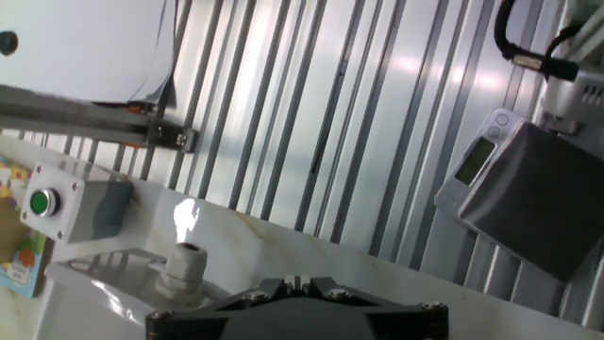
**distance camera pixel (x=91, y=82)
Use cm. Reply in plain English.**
From the lens, pixel (x=91, y=82) is about 53.2 cm away.

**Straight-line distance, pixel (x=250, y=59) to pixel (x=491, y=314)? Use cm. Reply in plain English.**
Pixel (x=491, y=314) lies at a distance from pixel (x=250, y=59) of about 34.8 cm.

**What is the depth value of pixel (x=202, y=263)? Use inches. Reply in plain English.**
The estimated depth of pixel (x=202, y=263) from the camera is 11.6 in.

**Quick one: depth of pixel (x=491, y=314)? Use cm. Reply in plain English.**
In this image, the depth of pixel (x=491, y=314) is roughly 38.2 cm.

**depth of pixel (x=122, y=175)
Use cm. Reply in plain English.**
The distance between the lens and pixel (x=122, y=175) is 51.1 cm.

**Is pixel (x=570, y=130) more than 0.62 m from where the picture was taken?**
no

